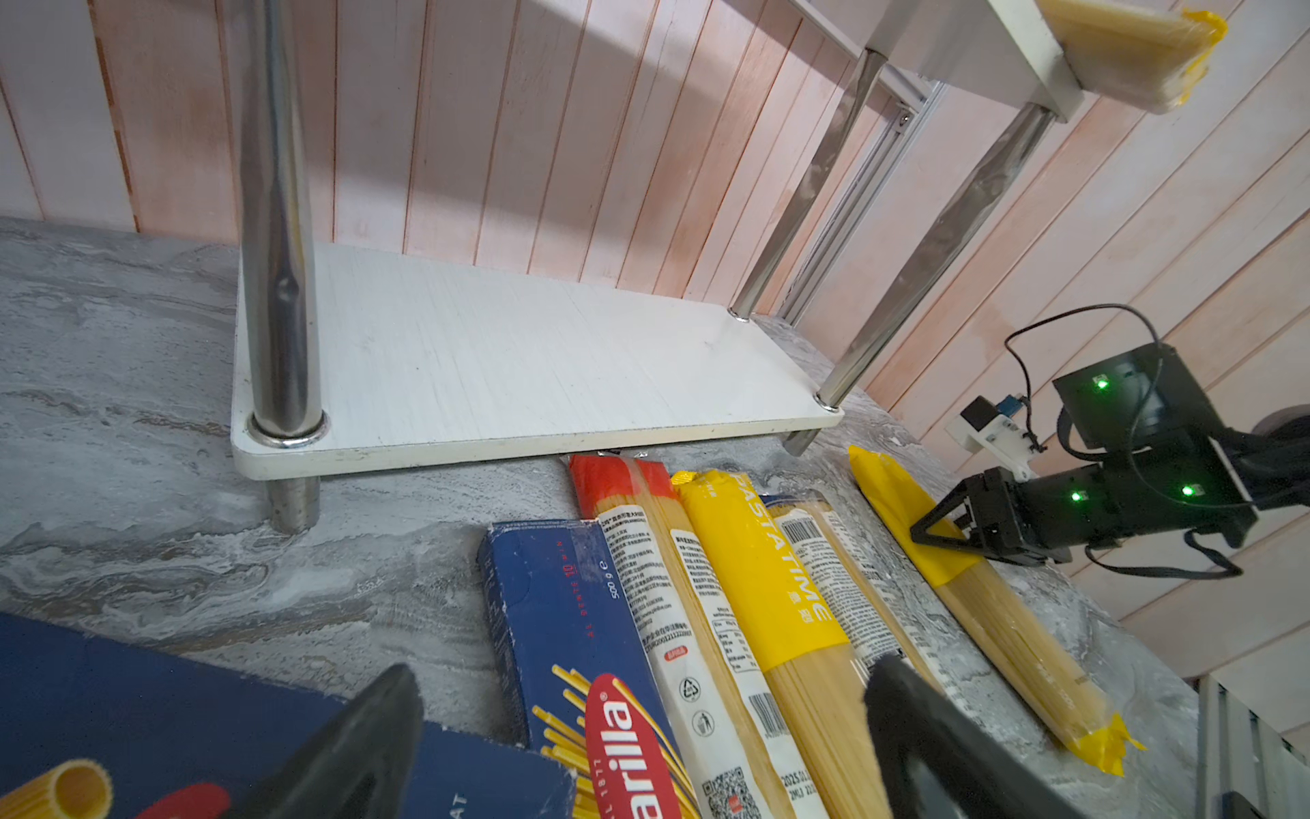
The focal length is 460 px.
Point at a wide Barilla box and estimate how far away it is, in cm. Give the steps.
Position in the image: (570, 658)
Edge pixels: (507, 702), (644, 654)
Span in pixels = sqrt((644 - 507)^2 + (702 - 654)^2) = 145 px
True span: about 6.7 cm
Depth = focal length * true span / span in pixels = 460 * 6.7 / 145 = 21.3 cm
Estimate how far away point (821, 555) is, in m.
0.374
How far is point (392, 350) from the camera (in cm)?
28.0
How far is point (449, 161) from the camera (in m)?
0.474
